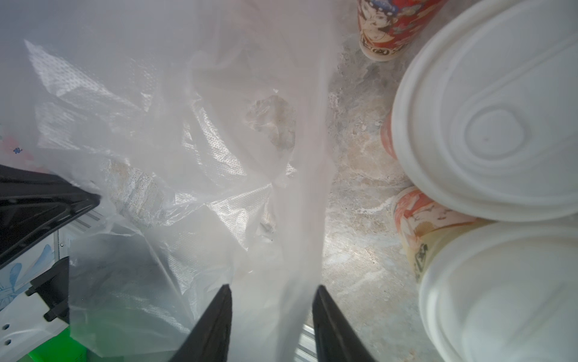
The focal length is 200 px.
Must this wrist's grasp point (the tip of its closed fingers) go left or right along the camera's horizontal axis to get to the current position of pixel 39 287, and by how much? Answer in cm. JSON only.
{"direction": "left", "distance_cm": 33.8}

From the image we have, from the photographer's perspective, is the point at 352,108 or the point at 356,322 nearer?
the point at 352,108

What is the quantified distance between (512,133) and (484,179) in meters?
0.018

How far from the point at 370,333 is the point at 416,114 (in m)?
0.317

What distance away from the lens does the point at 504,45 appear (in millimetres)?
76

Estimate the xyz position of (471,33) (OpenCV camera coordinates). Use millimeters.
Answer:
(78, -55, 80)

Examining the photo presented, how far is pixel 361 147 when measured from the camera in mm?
264

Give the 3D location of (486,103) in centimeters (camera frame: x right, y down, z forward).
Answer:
(8.3, -2.8, 8.0)

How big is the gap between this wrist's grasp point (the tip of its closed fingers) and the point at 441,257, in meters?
0.090

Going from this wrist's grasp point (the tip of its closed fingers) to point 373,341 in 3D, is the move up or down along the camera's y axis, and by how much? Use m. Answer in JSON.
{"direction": "down", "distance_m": 0.166}

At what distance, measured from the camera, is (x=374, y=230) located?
27.2 centimetres

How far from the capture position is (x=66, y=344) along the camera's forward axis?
51.7 centimetres

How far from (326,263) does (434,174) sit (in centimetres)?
23.7

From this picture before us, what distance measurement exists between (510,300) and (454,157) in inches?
2.42

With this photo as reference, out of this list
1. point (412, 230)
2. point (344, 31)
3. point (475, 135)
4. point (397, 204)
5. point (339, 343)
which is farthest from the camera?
point (344, 31)

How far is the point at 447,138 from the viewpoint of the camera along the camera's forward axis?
0.282 feet

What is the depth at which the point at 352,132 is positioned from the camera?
0.266 m

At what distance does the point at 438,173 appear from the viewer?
0.305 feet

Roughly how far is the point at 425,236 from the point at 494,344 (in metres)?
0.059

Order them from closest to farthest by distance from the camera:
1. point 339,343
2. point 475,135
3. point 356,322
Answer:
point 339,343 → point 475,135 → point 356,322

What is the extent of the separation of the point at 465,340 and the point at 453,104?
0.099 m

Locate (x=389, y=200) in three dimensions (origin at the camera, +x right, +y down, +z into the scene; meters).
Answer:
(0.146, 0.024, 0.262)

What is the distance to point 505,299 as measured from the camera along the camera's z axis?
87 millimetres

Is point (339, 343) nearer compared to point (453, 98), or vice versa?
point (339, 343)

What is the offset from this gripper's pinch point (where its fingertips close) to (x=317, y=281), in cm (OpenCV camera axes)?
(6.3, 9.3, 21.4)

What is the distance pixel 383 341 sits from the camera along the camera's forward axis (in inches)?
11.38

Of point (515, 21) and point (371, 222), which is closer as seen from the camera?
point (515, 21)
